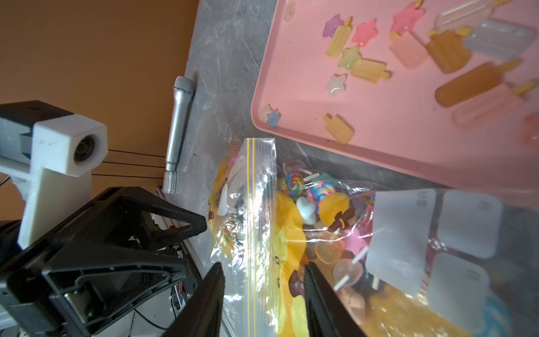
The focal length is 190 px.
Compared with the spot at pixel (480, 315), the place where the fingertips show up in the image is higher.
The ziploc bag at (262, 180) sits 3 in from the gripper's fingertips.
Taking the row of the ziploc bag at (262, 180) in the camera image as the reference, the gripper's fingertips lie below it.
